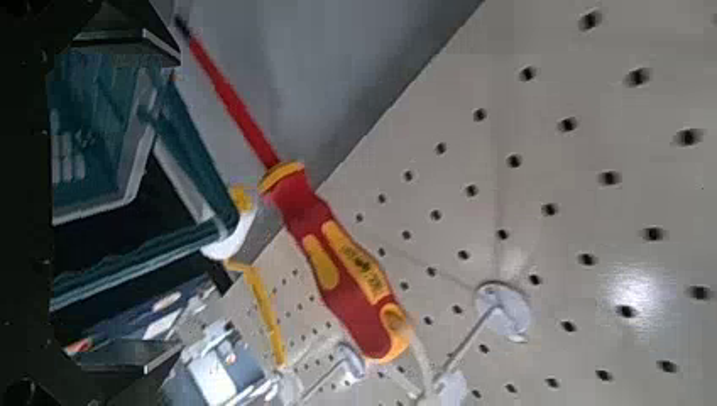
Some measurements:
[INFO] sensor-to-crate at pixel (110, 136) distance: 12.4 in
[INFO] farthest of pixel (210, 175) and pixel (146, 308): pixel (146, 308)
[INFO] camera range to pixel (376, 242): 10.4 in
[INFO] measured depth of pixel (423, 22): 8.3 in
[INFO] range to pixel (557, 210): 6.8 in
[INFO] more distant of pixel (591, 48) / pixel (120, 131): pixel (120, 131)
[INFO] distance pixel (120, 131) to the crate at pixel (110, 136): 0.9 in
